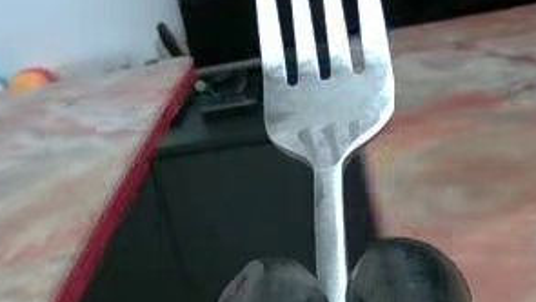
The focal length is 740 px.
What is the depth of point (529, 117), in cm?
54.6
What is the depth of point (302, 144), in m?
0.124
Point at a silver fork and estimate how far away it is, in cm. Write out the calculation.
Position in the image: (320, 119)
Edge pixels: (270, 134), (384, 125)
Apparent size = sqrt((384 - 270)**2 + (134 - 125)**2) = 114 px
Actual size ~ 2.0 cm
Distance = focal length * actual size / apparent size = 740 * 2.0 / 114 = 13.0 cm
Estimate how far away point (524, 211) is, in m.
0.401
